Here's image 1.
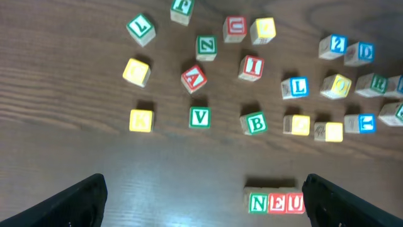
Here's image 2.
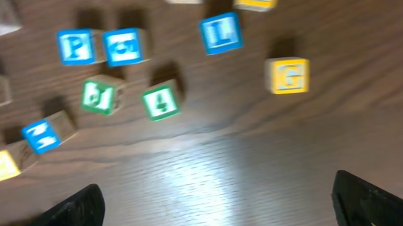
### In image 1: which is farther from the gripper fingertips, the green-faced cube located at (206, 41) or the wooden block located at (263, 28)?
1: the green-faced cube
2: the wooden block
2

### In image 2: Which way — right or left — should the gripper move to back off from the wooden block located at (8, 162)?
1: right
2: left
1

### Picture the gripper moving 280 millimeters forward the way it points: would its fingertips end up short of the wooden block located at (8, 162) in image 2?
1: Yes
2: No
2

